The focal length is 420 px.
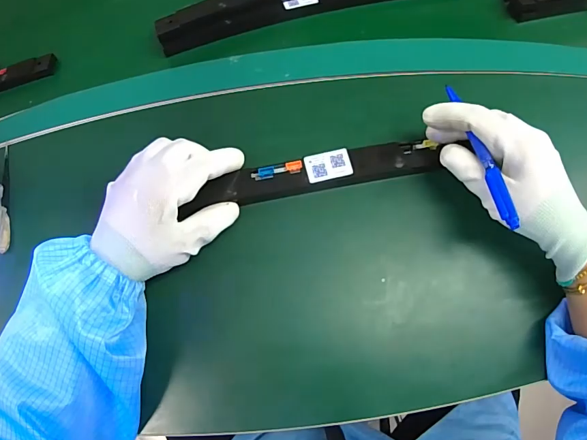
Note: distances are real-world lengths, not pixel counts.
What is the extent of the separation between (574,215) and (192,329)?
0.307 meters

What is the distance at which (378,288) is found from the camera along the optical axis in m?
0.318

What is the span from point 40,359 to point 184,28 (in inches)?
13.05

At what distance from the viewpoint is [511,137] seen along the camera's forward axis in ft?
0.848

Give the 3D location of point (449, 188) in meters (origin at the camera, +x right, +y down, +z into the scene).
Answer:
(0.132, -0.027, 0.336)

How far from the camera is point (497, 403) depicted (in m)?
0.494

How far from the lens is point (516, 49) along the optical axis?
0.371 meters

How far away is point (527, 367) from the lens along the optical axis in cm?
29.3

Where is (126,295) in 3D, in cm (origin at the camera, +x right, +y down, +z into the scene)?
(-12.2, 5.3, 28.4)

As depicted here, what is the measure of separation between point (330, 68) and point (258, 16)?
0.334 ft

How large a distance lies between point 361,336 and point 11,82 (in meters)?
0.488

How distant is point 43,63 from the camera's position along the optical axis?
41.1 cm

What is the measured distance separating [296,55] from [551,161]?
0.802 feet

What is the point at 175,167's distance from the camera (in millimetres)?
295

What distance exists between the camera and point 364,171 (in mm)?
329

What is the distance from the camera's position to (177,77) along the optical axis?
388 mm

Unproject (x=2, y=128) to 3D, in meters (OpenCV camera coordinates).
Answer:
(-0.338, -0.110, 0.391)
